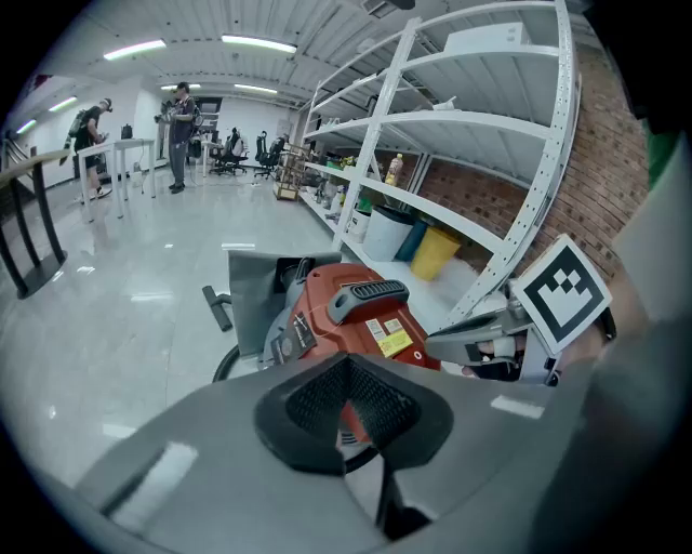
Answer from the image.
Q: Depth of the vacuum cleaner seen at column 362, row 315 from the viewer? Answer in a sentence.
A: Relative to the camera, the vacuum cleaner seen at column 362, row 315 sits at a depth of 0.213 m.
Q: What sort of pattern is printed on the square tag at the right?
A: A black-and-white blocky marker pattern
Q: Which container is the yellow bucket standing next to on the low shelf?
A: A dark blue bin
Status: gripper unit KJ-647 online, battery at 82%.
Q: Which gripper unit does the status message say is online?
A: KJ-647
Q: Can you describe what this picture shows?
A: A fisheye view from a gripper facing a red machine on a shiny floor, with white metal shelves on the right and two people in the background of a bright room.
